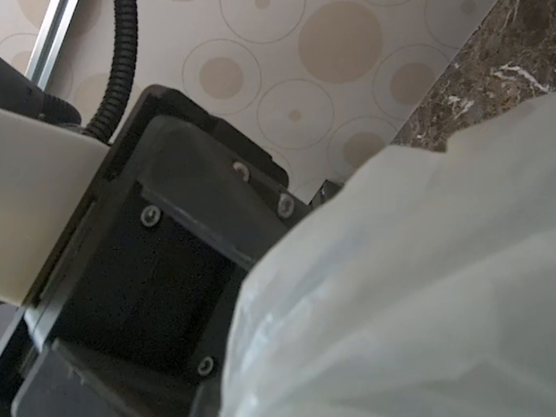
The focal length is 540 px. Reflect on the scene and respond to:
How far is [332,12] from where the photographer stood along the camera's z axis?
63.6cm

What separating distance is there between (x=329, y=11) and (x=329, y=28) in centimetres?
2.1

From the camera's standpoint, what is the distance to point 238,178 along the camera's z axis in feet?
0.543

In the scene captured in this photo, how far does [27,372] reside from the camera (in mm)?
159

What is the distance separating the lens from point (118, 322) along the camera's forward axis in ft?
0.520

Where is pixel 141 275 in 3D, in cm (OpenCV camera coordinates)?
(-4.0, 1.7, 15.9)

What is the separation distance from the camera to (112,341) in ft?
0.521

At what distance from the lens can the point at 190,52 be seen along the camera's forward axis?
663mm

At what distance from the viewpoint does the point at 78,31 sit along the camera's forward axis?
0.637 m

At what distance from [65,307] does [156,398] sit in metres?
0.033

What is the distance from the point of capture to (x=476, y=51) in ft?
1.870

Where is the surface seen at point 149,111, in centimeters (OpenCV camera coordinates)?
(-4.1, -3.0, 16.8)

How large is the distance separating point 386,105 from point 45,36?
445 mm

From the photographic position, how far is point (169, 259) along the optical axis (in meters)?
0.162

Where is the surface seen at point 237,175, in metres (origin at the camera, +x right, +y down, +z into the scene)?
(-0.013, -0.010, 0.167)
